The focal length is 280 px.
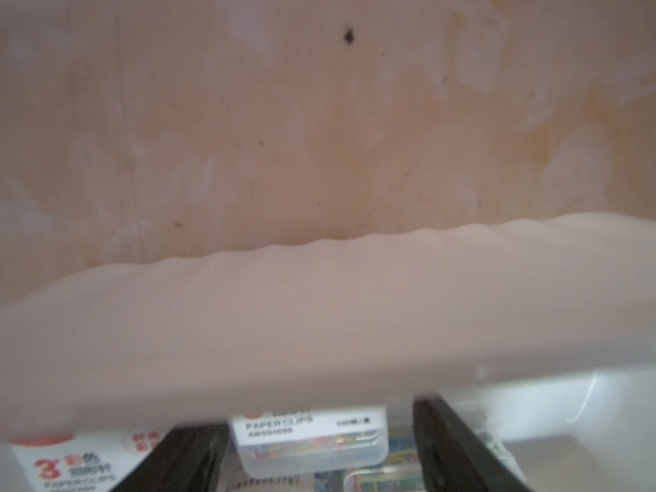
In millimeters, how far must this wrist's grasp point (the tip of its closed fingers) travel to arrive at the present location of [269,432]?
19

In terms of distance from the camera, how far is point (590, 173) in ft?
0.299

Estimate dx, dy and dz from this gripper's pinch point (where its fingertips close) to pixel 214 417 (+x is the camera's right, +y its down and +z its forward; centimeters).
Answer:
(-2.7, -0.8, -2.4)

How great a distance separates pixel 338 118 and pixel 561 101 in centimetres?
6.5

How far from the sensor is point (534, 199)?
93mm

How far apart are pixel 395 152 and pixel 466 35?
32mm

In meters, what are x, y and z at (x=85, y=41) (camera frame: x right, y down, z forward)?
(-0.062, -0.049, 0.068)

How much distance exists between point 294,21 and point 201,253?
68mm

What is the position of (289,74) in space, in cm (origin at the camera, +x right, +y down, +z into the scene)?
(-1.0, -4.4, 7.4)

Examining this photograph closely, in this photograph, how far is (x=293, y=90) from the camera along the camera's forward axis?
76mm

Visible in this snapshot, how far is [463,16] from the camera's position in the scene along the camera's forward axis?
0.239ft

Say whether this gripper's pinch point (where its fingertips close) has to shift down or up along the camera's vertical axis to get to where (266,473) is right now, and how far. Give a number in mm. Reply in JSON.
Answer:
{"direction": "down", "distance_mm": 23}

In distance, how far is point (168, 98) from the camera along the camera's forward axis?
0.074 m

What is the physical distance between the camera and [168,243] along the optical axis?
0.089 m

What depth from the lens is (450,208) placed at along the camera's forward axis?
9.2 centimetres

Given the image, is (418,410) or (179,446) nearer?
(179,446)

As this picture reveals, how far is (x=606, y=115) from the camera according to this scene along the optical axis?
0.085 meters

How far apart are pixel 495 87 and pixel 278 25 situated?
0.204 feet

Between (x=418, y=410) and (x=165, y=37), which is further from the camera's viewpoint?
(x=418, y=410)

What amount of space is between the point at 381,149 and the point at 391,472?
108 millimetres

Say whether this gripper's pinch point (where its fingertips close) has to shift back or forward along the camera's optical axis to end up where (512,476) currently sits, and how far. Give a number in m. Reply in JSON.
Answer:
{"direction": "back", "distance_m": 0.034}

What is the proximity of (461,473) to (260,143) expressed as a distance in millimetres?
94

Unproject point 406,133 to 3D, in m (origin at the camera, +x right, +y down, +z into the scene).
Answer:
(0.023, -0.031, 0.082)

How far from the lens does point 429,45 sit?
75 millimetres
